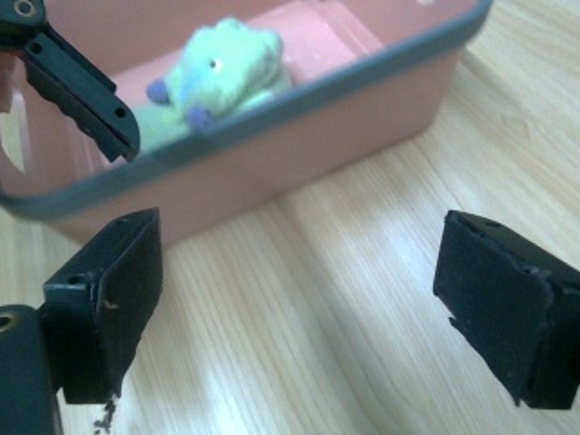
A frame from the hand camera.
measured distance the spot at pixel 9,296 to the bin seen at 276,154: 19 cm
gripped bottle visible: Nope
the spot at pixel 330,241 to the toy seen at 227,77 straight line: 12 cm
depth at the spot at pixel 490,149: 25 cm
